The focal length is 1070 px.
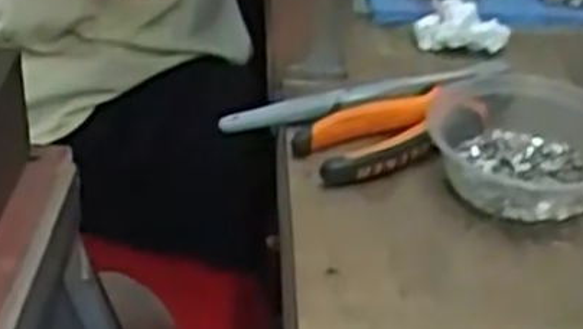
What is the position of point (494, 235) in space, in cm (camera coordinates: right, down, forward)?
(11.1, 3.9, 58.6)

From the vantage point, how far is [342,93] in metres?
0.651

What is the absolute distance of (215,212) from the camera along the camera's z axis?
2.797 feet

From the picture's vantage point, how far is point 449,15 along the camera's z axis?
0.754m

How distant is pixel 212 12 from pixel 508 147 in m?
0.464

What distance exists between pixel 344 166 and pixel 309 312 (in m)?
0.116

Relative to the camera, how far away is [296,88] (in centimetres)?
68.0

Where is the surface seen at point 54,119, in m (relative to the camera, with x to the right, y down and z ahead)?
(-0.198, -0.038, 0.897)

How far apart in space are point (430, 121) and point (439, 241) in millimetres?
80

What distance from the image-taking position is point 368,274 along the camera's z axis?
0.550 meters

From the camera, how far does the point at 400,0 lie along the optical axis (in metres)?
0.798

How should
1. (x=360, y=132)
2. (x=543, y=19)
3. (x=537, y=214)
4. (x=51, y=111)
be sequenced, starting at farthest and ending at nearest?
(x=51, y=111) → (x=543, y=19) → (x=360, y=132) → (x=537, y=214)

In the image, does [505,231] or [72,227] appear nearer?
[505,231]

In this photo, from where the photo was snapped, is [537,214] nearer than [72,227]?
Yes

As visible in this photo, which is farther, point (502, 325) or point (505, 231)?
point (505, 231)

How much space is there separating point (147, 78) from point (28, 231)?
32.2 centimetres

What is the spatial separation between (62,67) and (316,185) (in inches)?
14.51

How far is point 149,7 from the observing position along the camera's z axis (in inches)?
34.19

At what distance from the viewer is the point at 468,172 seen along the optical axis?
23.46 inches

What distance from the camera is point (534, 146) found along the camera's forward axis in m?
0.631

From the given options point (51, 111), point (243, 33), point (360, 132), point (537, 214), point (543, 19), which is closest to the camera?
point (537, 214)

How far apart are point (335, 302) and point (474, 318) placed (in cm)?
6.9

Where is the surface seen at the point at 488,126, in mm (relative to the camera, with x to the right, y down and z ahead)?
(121, -23, 653)
